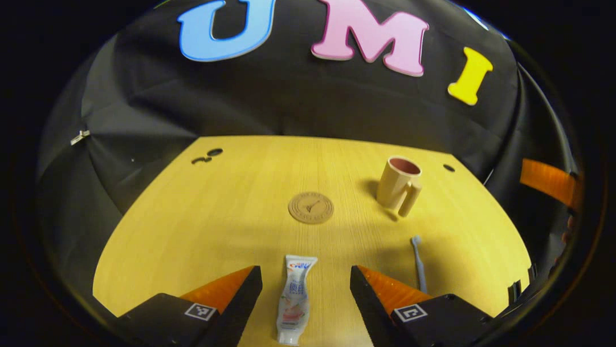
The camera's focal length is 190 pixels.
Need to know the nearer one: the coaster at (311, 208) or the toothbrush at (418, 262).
The toothbrush
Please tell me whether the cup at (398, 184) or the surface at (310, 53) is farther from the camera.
The surface at (310, 53)
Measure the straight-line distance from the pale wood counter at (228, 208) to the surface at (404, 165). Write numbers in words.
Thirty-eight centimetres
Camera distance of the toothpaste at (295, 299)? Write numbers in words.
Sixteen centimetres
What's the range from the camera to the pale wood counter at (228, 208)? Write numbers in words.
Thirty-three centimetres
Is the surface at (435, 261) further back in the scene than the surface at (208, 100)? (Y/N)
N
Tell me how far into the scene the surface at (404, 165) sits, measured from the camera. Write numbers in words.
Thirty-five centimetres
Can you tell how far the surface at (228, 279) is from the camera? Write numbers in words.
Ten centimetres
